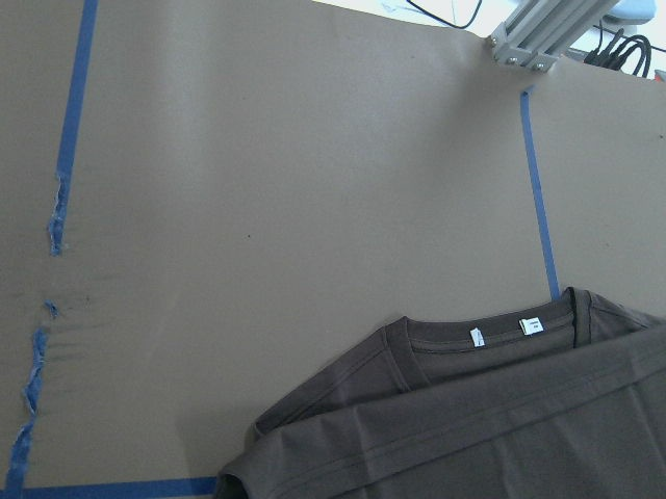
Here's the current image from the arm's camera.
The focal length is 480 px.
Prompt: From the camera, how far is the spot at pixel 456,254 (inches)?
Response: Around 16.1 inches

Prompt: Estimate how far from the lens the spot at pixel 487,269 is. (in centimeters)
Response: Around 41.3 centimeters

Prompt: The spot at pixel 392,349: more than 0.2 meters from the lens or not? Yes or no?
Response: Yes

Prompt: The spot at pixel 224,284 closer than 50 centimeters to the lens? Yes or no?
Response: Yes

